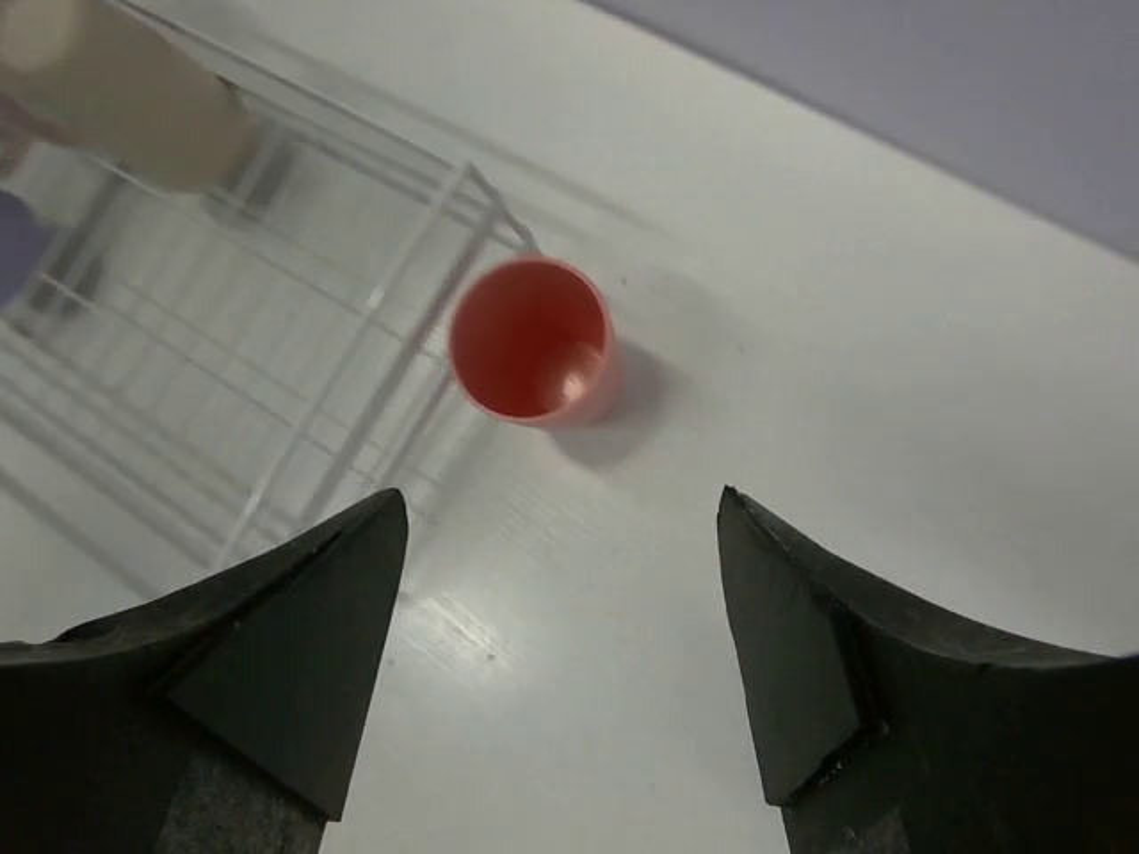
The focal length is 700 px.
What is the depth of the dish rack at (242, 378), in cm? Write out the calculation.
Real span ~ 32.2 cm
Edge pixels: (130, 518), (326, 100)
Span in pixels = sqrt((326 - 130)**2 + (518 - 100)**2) = 462 px
Depth = focal length * real span / span in pixels = 700 * 32.2 / 462 = 48.8 cm
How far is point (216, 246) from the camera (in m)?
0.495
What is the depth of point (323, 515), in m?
0.448
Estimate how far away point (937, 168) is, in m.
0.397
